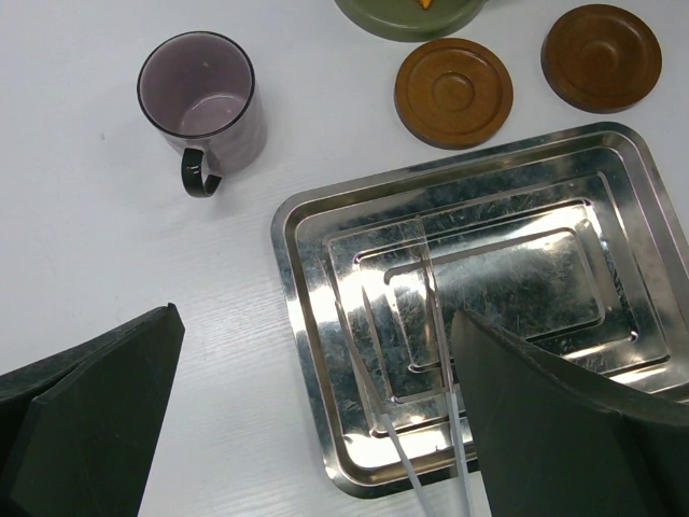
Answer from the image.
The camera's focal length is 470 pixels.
The distance between the lens and the point at (x=632, y=246) is 41.5 centimeters.
Along the camera's viewing axis, the point at (x=68, y=44) is 44.6 centimeters out.
The 3D distance between the point at (x=632, y=246) and the point at (x=420, y=325) comes to 20.2 centimeters.
The camera sees the point at (x=618, y=65) at a depth of 44.5 centimeters.
From the lens, the point at (x=420, y=325) is about 39.8 centimeters away.
